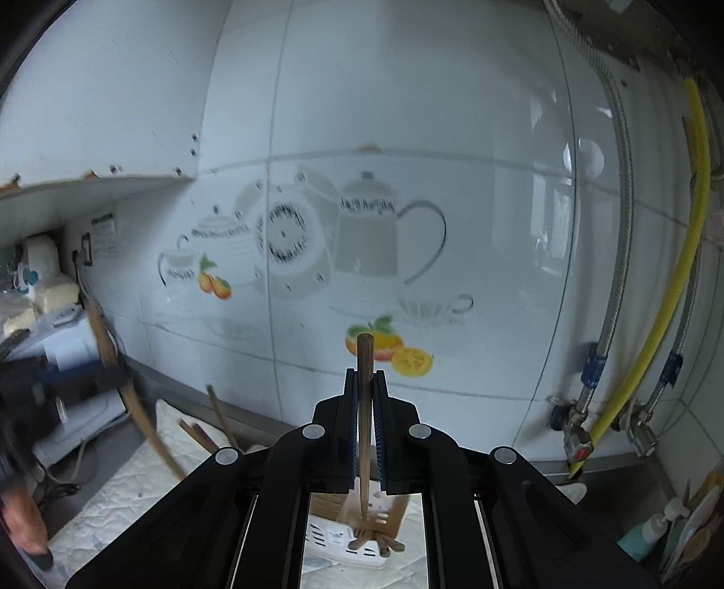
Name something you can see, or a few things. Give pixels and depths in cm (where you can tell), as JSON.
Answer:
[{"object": "bottle", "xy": [647, 530]}, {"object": "yellow hose", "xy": [681, 282]}, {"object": "white slotted utensil holder", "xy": [343, 544], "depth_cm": 23.0}, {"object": "shelf", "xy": [91, 190]}, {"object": "white tiled wall", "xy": [407, 113], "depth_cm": 22.2}, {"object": "cloth", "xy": [113, 512]}]

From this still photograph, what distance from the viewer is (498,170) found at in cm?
21.8

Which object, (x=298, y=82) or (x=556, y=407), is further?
(x=556, y=407)

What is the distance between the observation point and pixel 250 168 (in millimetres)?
280

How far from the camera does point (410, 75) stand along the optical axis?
0.674ft

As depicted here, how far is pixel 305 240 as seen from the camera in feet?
0.952

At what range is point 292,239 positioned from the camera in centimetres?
29.4

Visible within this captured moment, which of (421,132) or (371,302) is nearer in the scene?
(421,132)

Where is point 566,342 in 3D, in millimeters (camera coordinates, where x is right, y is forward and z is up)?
(227, 245, -38)

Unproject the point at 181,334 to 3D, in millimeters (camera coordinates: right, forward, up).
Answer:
(-302, 397, -44)

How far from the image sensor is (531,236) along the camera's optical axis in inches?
8.95

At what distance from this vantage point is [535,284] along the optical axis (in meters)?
0.239

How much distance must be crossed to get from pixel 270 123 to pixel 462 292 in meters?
0.284

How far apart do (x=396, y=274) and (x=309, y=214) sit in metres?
0.111

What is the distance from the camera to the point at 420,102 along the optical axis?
21.4cm

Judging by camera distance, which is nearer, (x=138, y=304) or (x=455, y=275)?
(x=455, y=275)

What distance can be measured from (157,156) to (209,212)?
0.109 meters

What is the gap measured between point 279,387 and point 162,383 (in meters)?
0.303
